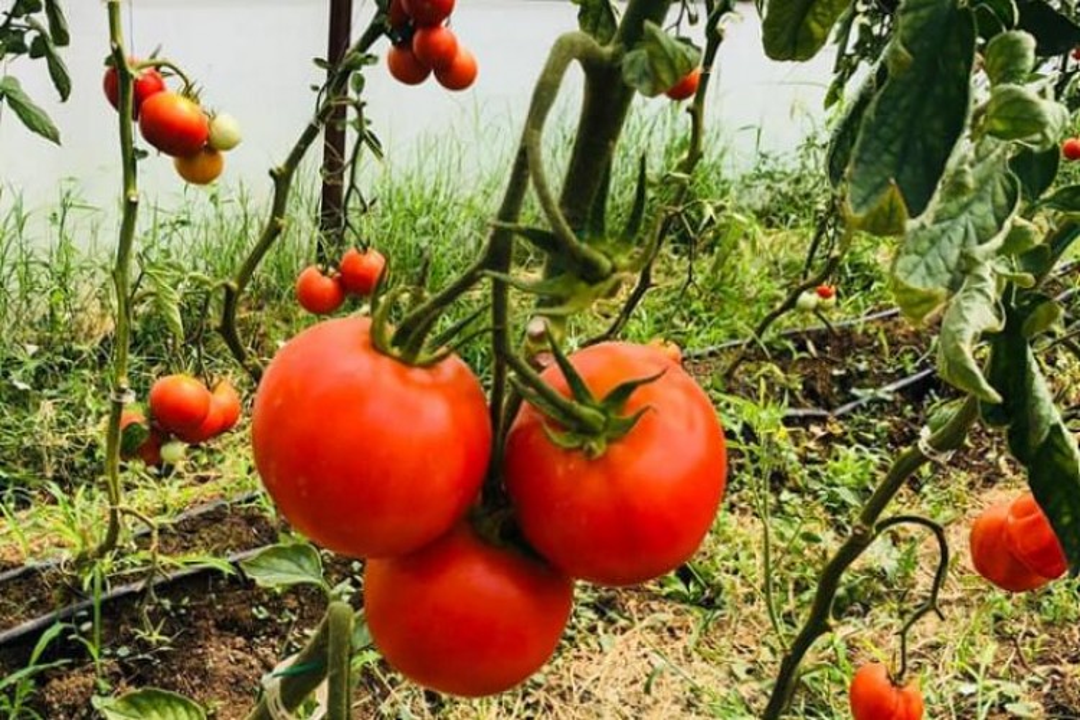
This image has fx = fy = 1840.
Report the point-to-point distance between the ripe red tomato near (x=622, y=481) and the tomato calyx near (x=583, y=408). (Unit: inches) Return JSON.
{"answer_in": 1.1}

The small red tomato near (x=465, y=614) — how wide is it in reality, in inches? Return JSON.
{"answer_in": 2.8}

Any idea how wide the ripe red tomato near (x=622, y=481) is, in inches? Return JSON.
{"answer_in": 2.8}

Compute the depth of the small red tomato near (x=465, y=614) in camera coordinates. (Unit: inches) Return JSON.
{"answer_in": 24.7}

